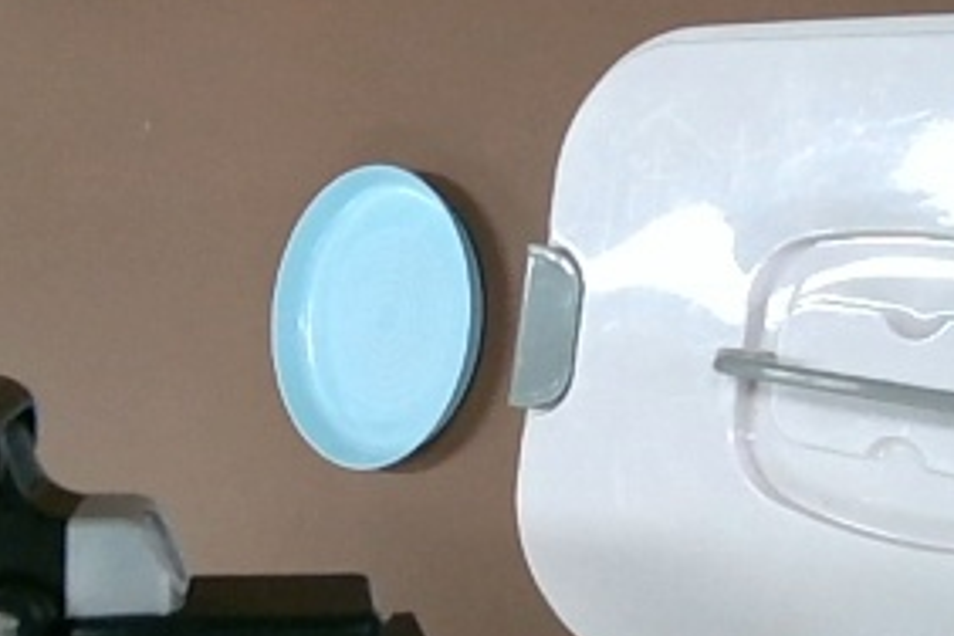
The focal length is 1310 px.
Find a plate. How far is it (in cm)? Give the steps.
Location: (377, 323)
Edges: (377, 167), (377, 468)
Span in the image = 468 - 167 = 301 px
Physical span ≈ 18.2 cm
Depth = focal length · physical span / span in the image = 1310 · 18.2 / 301 = 79.2 cm
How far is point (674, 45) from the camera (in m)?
0.48
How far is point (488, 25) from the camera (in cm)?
76.7
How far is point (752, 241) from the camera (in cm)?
45.5
